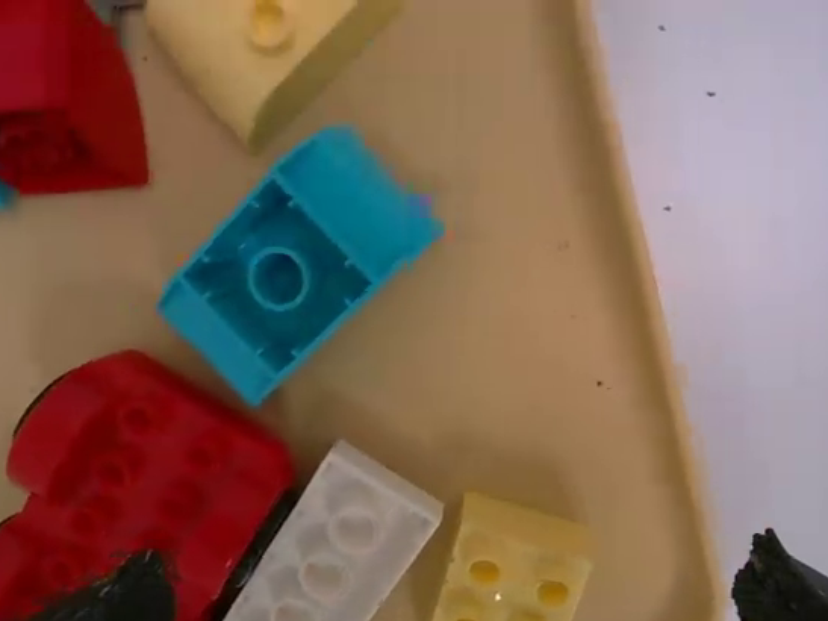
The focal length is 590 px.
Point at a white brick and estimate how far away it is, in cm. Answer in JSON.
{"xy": [303, 599], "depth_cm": 15.2}
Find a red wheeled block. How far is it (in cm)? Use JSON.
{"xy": [130, 471], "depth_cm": 13.9}
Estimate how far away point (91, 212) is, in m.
0.149
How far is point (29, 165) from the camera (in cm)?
13.4
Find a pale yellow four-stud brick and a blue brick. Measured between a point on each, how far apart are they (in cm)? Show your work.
Pale yellow four-stud brick: pixel (510, 592), depth ≈ 14.2 cm
Blue brick: pixel (303, 258), depth ≈ 12.6 cm
Offset across the image ≈ 9.0 cm
Depth offset = 14.2 − 12.6 = 1.6 cm
Total distance = √(offset across the image² + depth offset²) = √(9.0² + 1.6²) = 9.1 cm
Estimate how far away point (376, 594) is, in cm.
15.1
